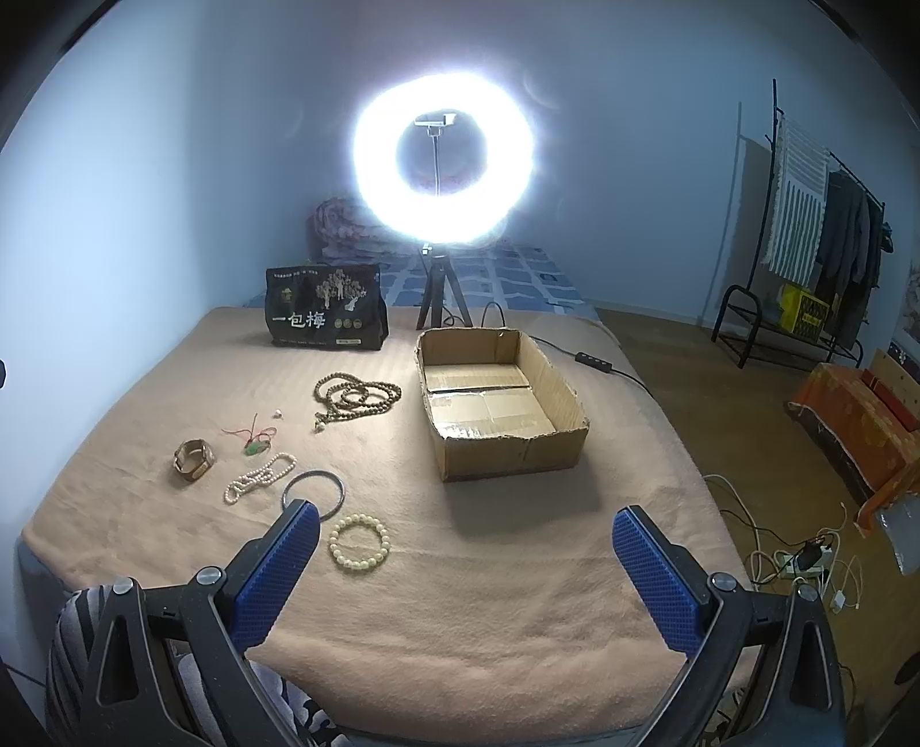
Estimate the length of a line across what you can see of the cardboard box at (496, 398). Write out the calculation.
Real size ≈ 19.8 cm
Edges: (425, 406), (573, 391)
Size in the image = √((573 - 425)² + (406 - 391)²) = 149 px
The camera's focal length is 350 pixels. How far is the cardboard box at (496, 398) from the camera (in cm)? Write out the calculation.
Distance = focal length × real size / size in the image = 350 × 19.8 / 149 = 46.5 cm
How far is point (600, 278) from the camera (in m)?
1.831
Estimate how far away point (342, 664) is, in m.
0.208
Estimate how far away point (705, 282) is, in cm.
175.9
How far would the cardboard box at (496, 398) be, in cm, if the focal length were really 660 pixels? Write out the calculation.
Distance = focal length × real size / size in the image = 660 × 19.8 / 149 = 87.7 cm
